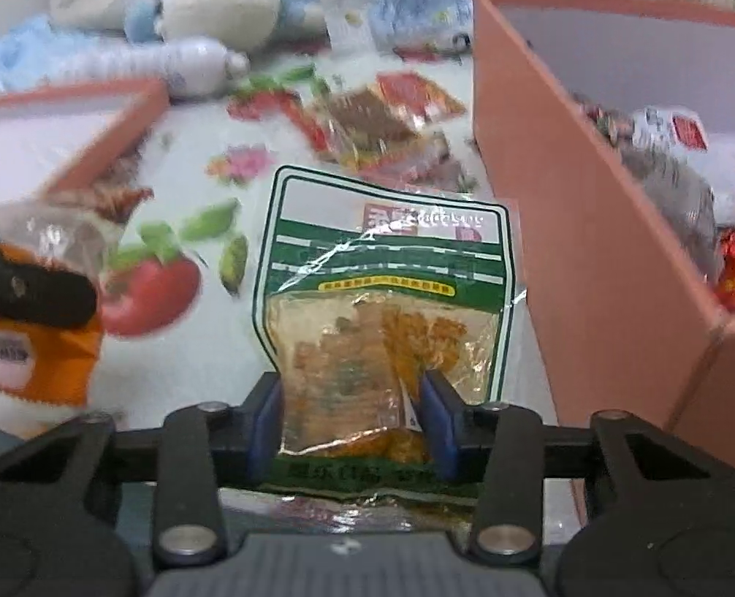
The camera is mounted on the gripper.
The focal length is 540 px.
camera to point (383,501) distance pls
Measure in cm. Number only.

14.0

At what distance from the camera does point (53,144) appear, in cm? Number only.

45.4

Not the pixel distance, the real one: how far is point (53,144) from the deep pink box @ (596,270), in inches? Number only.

19.6

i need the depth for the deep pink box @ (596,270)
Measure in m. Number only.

0.169

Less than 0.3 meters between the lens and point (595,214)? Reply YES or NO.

YES

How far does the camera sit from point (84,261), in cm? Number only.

17.8

